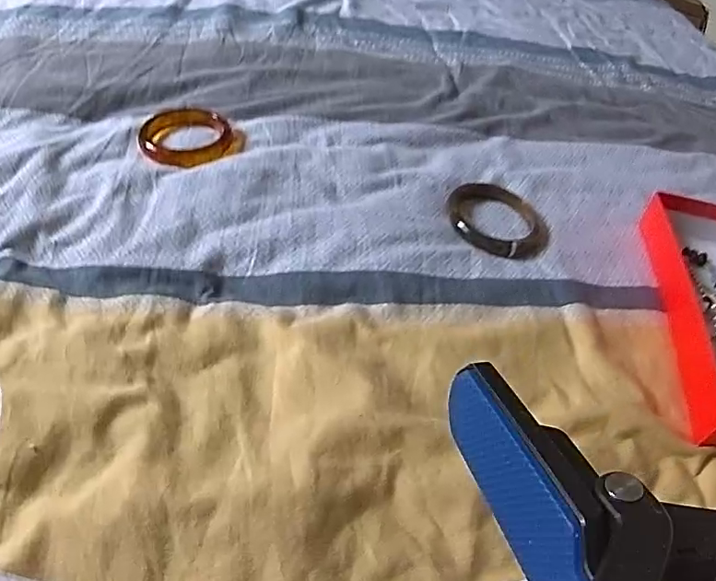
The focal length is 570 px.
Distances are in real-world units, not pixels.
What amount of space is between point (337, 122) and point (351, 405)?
0.274 meters

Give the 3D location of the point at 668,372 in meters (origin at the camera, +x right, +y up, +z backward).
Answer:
(0.216, -0.062, -0.347)

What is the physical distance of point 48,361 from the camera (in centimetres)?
26.8

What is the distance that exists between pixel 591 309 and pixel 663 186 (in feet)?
0.693

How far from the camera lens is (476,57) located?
626mm

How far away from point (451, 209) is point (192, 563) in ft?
0.976

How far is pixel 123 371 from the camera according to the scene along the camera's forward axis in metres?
0.277

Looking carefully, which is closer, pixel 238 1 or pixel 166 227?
pixel 166 227

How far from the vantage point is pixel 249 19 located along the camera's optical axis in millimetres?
602

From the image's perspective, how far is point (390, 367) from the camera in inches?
12.32

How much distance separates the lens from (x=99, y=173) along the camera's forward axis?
379mm

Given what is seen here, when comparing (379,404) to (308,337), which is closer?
(379,404)

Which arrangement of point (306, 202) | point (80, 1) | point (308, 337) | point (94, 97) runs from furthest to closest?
point (80, 1) → point (94, 97) → point (306, 202) → point (308, 337)

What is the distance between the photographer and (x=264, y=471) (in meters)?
0.254

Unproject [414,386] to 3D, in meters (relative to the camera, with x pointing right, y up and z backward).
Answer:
(0.032, -0.052, -0.307)

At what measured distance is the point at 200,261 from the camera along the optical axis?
13.48 inches

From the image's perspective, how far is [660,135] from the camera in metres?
0.559

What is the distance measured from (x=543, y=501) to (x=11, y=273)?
1.070ft

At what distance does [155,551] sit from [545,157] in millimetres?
440

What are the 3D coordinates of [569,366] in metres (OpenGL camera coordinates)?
(0.132, -0.050, -0.334)

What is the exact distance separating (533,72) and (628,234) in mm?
280

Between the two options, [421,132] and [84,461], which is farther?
[421,132]

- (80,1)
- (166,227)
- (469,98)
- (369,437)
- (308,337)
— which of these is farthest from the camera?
(80,1)
